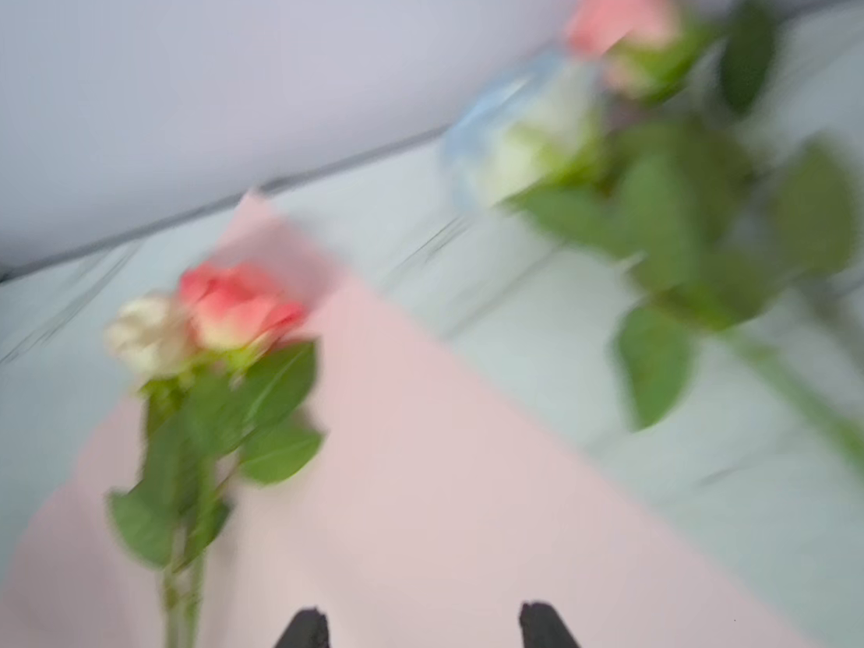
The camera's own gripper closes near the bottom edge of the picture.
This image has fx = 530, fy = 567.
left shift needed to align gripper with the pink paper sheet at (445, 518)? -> no
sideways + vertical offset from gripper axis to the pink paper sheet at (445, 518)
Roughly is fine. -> You'd move 0.02 meters right and 0.10 meters down.
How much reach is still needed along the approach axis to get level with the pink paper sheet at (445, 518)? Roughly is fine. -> Close to 0.12 meters.
